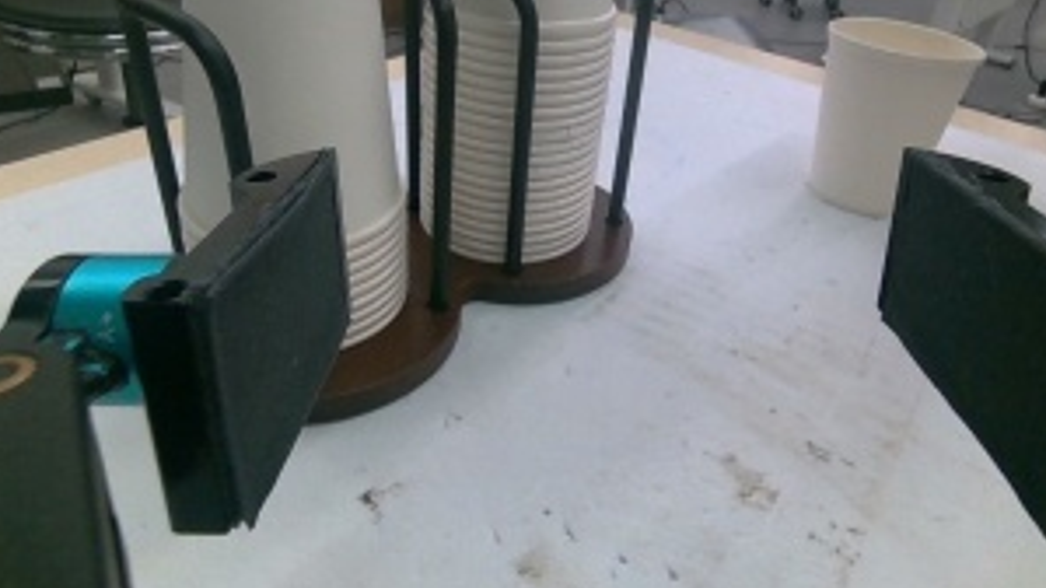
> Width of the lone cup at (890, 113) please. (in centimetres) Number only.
5.9
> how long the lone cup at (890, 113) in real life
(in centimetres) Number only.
11.1
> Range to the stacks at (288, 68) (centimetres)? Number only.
21.2
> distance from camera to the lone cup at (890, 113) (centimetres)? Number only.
37.4
